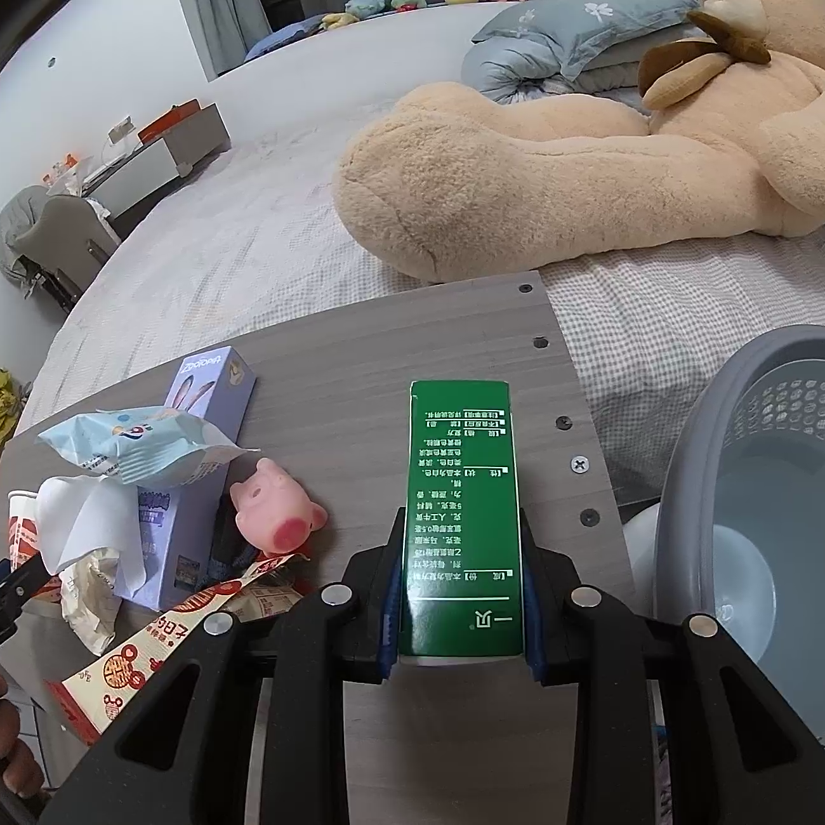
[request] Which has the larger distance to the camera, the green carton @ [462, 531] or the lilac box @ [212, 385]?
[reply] It would be the lilac box.
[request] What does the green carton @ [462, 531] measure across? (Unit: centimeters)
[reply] Around 2.8 cm, I'd say.
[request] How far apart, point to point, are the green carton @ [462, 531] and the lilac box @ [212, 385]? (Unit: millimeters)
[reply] Roughly 168 mm in a straight line.
